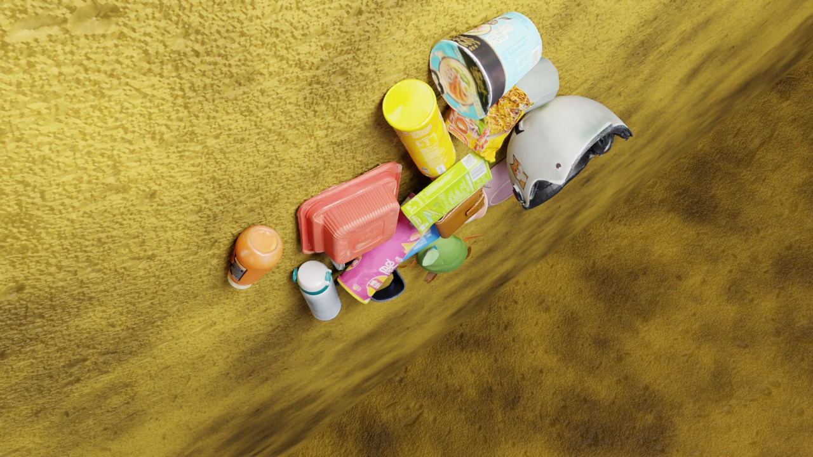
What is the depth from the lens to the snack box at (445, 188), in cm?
95.5
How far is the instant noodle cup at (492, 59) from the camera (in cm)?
76.4
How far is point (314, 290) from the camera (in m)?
1.115
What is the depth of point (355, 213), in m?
0.912
